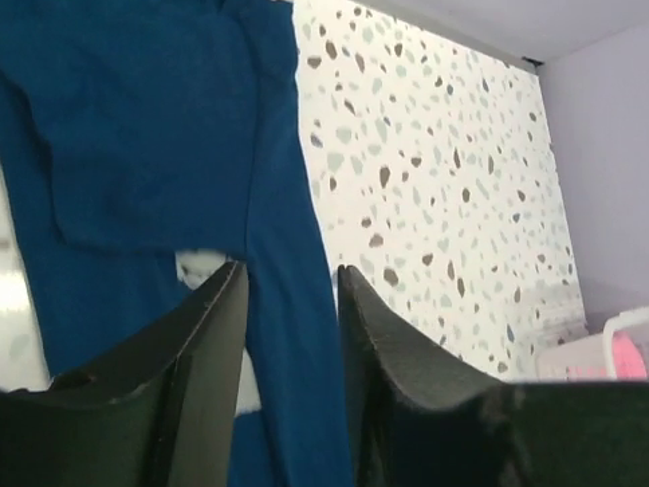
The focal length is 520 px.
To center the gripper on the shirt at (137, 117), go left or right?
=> That's left.
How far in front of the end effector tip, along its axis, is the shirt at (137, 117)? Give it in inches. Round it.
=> Roughly 8 inches ahead of the tips.
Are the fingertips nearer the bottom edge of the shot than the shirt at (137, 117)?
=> Yes.
